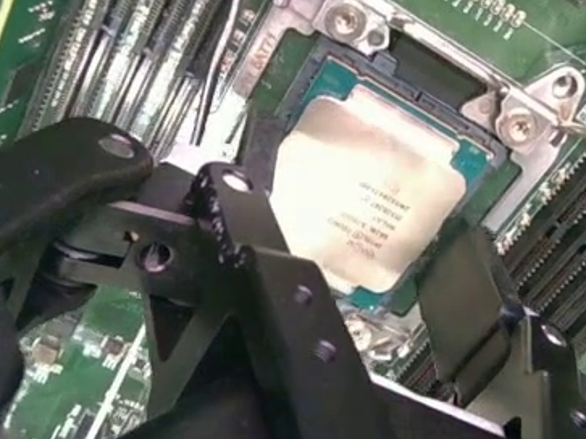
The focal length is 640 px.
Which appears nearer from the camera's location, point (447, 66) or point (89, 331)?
point (447, 66)

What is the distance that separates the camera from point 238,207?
107mm

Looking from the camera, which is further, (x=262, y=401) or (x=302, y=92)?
(x=302, y=92)

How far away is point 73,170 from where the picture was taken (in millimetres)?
94

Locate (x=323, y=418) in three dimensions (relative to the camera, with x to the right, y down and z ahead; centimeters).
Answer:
(0.3, 2.1, 6.8)

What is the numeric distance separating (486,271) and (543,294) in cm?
4.8

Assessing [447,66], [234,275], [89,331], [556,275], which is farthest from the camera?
[89,331]

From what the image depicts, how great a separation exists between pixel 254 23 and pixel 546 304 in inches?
4.21

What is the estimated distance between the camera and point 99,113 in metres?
0.155

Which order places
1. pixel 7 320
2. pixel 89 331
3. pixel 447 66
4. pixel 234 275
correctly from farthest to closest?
pixel 89 331, pixel 447 66, pixel 234 275, pixel 7 320

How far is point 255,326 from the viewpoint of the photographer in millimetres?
82

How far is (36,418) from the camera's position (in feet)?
0.681

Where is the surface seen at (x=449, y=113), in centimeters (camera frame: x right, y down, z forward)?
(3.7, -2.5, 14.8)

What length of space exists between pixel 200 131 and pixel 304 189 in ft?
0.094

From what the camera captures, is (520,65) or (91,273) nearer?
(91,273)

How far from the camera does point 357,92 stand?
0.473 ft

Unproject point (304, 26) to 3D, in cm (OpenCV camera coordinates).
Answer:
(0.3, -4.3, 14.3)

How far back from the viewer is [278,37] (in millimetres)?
145

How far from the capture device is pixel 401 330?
17.9 centimetres

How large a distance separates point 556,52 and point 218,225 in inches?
3.61

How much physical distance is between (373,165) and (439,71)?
0.026m

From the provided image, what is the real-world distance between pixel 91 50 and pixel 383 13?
0.218ft

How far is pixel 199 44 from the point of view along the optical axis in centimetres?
14.7
